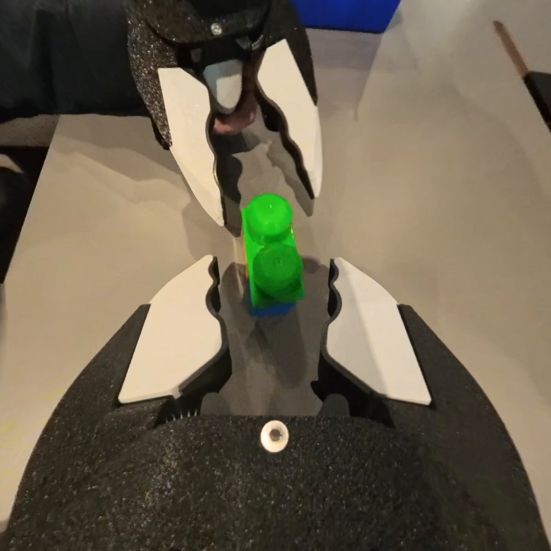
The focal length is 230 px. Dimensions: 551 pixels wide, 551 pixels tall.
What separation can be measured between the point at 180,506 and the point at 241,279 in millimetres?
162

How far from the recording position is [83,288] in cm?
17.9

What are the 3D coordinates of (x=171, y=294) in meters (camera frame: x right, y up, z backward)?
(-0.042, -0.008, -0.094)

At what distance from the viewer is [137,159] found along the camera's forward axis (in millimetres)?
220

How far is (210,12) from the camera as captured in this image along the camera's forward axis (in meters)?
0.129

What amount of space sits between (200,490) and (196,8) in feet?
0.676

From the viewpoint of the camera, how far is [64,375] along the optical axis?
0.159 m

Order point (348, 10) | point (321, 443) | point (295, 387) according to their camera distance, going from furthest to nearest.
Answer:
point (348, 10) > point (295, 387) > point (321, 443)

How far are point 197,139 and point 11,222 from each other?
187mm

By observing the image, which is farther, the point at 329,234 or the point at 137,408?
the point at 329,234

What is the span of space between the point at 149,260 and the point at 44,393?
11.0 cm

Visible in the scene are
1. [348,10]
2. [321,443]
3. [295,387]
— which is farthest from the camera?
[348,10]

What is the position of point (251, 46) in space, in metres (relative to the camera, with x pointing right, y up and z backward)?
(-0.014, 0.139, -0.141)

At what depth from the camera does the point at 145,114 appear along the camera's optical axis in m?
0.238

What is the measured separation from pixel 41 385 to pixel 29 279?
79 millimetres

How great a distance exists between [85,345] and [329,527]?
0.195 metres

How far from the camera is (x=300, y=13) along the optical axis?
11.89 inches

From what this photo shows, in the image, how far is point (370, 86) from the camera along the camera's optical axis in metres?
0.296

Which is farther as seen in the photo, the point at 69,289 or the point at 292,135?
the point at 69,289

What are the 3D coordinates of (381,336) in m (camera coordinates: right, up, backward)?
(0.035, -0.020, -0.076)

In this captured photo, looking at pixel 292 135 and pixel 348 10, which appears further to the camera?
pixel 348 10

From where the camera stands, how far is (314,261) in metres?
0.211

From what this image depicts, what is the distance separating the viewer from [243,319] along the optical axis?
0.612 ft
